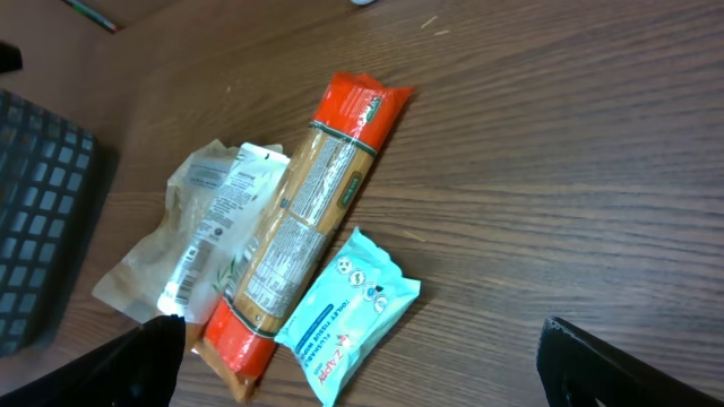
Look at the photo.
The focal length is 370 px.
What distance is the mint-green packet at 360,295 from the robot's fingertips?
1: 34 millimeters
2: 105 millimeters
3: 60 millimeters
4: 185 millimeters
4
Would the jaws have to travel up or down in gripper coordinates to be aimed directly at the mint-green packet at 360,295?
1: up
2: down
2
